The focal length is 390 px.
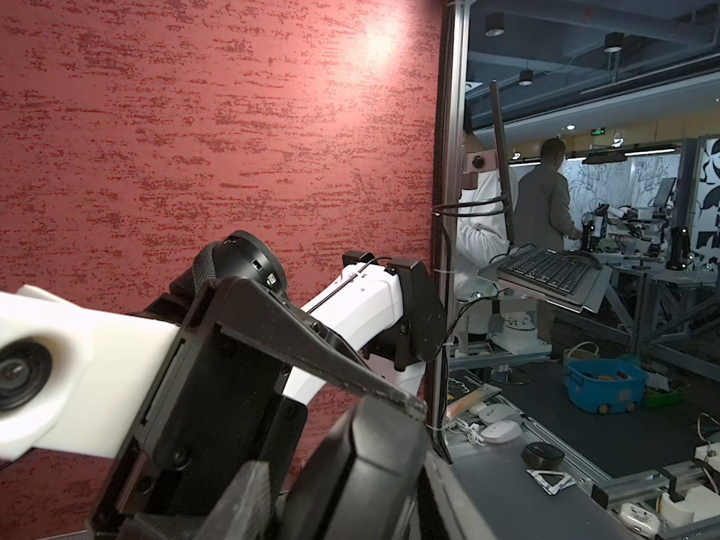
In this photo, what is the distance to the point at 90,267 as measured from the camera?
0.617 metres

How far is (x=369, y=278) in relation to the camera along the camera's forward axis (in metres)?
0.401

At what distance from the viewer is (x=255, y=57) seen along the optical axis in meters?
0.649

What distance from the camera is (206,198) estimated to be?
65.9 centimetres

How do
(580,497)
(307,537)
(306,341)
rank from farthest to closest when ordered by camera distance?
1. (580,497)
2. (306,341)
3. (307,537)

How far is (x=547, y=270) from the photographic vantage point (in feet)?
2.554

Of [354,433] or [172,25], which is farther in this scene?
[172,25]

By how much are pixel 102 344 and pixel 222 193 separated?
0.578m

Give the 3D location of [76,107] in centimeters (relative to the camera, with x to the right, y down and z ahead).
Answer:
(-44.4, -23.8, 57.6)

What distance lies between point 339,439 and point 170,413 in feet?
0.316

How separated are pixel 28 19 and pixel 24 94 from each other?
100 mm

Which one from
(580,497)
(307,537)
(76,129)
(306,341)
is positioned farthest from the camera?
(580,497)

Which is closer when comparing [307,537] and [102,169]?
[307,537]

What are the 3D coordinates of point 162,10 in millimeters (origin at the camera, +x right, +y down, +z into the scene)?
(-317, -389, 593)

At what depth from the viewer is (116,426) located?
0.140 meters

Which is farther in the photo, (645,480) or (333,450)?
(645,480)

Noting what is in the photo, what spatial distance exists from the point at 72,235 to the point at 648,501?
42.90 inches

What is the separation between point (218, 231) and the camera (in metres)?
0.674

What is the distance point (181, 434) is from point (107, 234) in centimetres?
59.8

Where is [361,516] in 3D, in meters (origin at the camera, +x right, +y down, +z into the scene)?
(0.000, 0.040, 0.067)

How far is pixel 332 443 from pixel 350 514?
13 mm

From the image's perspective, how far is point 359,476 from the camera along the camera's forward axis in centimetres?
6.9

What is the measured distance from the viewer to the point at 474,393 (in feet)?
3.472
